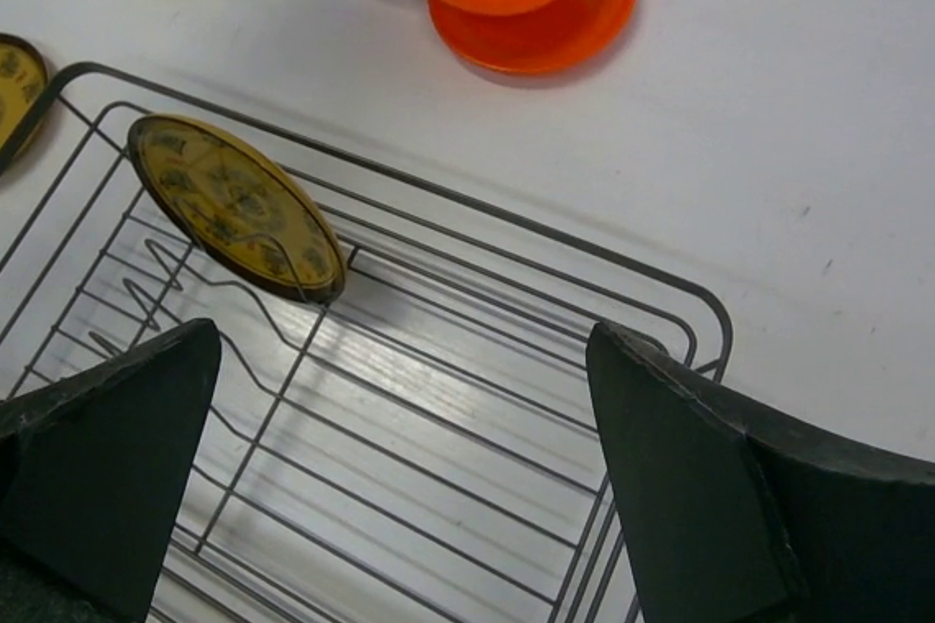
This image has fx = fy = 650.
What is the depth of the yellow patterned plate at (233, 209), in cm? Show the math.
Real size: about 14.8 cm
Opposite edges: (133, 124), (343, 289)
Size in the image = sqrt((343 - 133)^2 + (289 - 124)^2) = 267 px
Distance = focal length * real size / size in the image = 650 * 14.8 / 267 = 36.0 cm
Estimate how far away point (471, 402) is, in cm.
38.8
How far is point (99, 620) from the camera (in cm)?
9.7
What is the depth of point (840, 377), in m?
0.359
